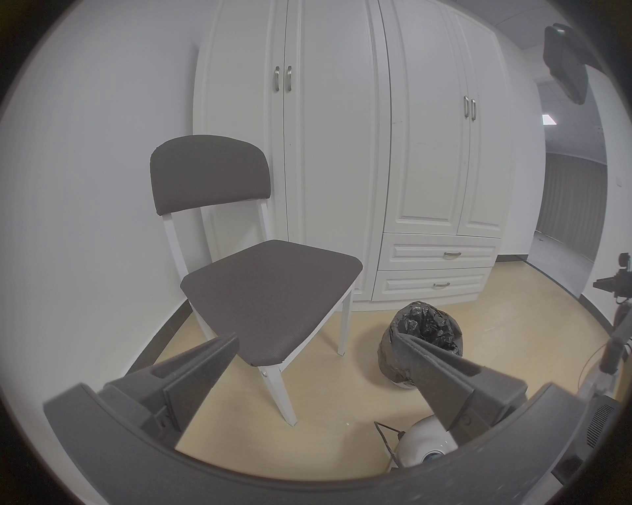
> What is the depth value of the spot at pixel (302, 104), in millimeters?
About 493 millimeters.
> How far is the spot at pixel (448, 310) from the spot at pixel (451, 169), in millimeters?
Best guess: 771 millimeters.
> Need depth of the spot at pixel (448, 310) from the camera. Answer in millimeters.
Depth: 816 millimeters.
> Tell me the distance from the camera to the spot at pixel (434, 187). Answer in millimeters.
It's about 596 millimeters away.
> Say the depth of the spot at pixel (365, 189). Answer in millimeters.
Looks like 619 millimeters.
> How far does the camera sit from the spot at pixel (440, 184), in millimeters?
About 589 millimeters from the camera.
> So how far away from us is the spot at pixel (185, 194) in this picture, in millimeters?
The spot at pixel (185, 194) sits about 354 millimeters away.
